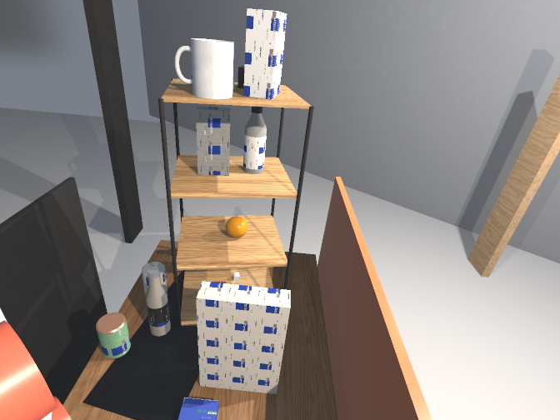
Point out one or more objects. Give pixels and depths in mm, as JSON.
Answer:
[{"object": "mug", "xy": [209, 67], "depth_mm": 674}, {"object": "box", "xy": [241, 336], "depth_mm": 728}]

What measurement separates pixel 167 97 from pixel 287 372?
2.518 feet

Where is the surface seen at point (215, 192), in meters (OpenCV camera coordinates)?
(-0.165, -0.046, 0.812)

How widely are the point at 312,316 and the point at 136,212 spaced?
179.0 centimetres

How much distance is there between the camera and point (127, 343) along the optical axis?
87.2 cm

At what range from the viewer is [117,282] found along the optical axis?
1.977 meters

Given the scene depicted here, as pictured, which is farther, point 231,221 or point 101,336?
point 231,221

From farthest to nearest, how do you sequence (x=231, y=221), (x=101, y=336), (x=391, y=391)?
(x=231, y=221)
(x=101, y=336)
(x=391, y=391)

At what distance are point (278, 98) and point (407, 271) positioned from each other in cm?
201.3

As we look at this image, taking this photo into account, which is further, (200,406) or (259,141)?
(259,141)

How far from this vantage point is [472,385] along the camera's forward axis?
1.631m

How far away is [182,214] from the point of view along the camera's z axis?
111.3cm

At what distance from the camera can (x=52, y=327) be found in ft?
3.860

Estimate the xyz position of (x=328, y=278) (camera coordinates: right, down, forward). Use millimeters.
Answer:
(175, 249, 1169)

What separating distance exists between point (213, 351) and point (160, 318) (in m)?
0.247

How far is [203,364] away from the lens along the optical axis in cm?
78.2

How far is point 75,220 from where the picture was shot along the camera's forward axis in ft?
4.185

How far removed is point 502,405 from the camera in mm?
1555
